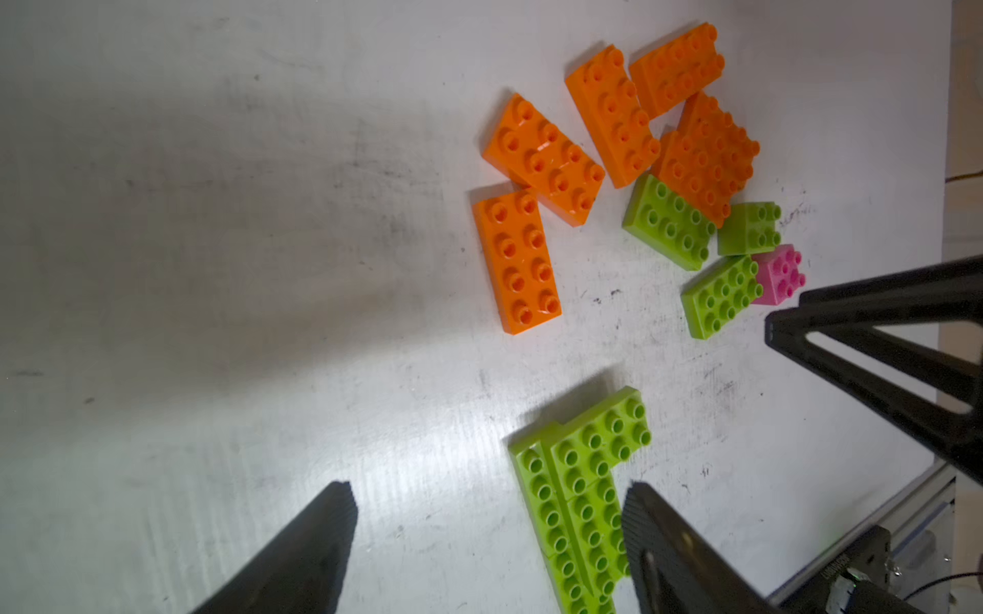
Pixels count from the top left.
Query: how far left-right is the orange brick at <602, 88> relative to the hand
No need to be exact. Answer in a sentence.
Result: Centering the tool tip on the orange brick at <602, 88> calls for a sideways translation of 0.06 meters to the right.
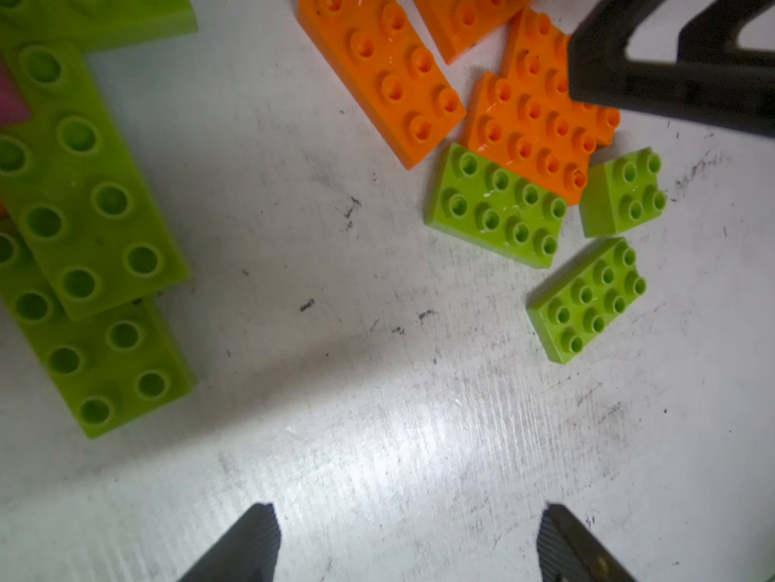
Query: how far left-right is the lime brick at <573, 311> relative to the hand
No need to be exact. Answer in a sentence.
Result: Centering the tool tip on the lime brick at <573, 311> calls for a sideways translation of 0.08 meters to the right.
